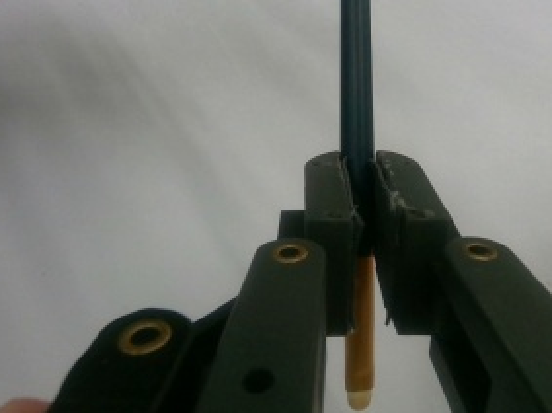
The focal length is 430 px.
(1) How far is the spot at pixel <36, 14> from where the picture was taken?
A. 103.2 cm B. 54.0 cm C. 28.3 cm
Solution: C.
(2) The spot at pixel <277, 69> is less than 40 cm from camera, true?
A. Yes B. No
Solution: A.
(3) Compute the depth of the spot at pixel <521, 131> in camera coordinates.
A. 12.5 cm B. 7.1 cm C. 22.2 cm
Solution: C.
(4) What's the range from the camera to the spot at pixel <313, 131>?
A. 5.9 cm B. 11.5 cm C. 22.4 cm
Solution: C.
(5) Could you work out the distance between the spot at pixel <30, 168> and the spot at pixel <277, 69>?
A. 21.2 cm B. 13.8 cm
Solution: B.
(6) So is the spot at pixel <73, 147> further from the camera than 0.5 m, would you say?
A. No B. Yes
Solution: A.
